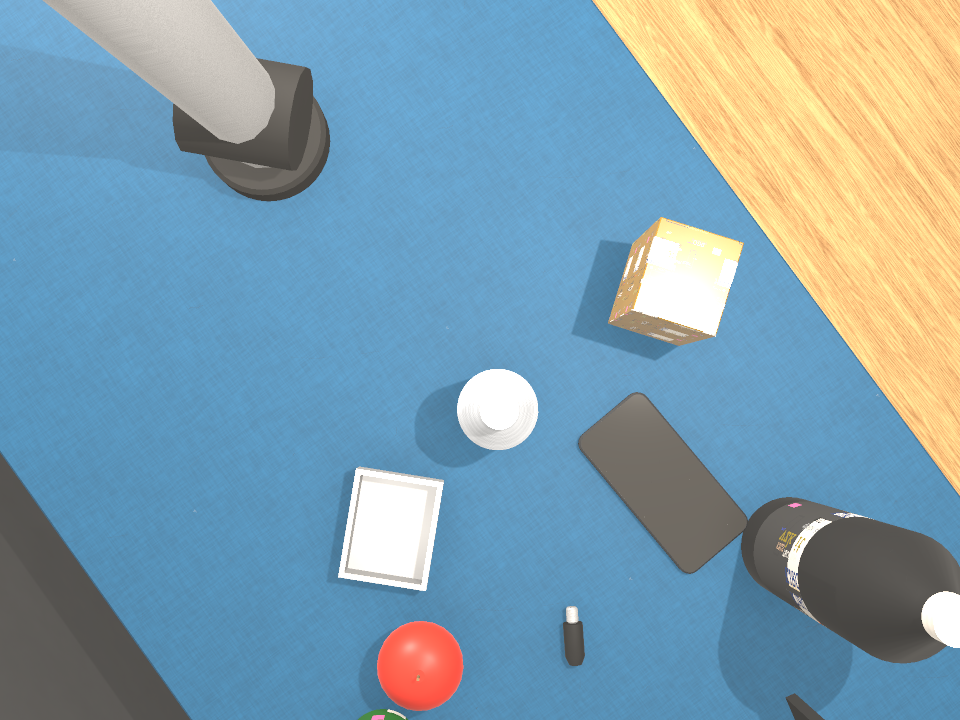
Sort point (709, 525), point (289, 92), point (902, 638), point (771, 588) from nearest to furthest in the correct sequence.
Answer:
point (902, 638) → point (289, 92) → point (771, 588) → point (709, 525)

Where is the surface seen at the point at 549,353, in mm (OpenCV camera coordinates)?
(62, -6, 910)

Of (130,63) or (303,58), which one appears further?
(303,58)

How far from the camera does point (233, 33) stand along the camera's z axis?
2.143ft

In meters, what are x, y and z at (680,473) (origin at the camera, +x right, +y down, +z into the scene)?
(0.178, 0.101, 0.899)

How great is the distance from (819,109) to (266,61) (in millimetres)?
1330

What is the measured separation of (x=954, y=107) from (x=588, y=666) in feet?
4.671

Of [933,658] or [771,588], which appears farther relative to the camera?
[933,658]

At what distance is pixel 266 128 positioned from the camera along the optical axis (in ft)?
2.549

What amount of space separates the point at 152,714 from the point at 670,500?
585 mm

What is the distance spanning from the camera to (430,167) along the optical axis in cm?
91.5

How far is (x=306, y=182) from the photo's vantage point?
2.930 feet

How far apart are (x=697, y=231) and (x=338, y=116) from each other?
1.140ft

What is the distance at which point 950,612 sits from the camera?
59.5cm

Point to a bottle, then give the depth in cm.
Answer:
(497, 409), 76.9 cm

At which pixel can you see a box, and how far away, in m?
[676, 283], 0.777 m

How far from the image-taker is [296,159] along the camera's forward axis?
823mm

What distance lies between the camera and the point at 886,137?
1843 mm

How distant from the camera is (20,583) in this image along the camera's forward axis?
98.5 centimetres
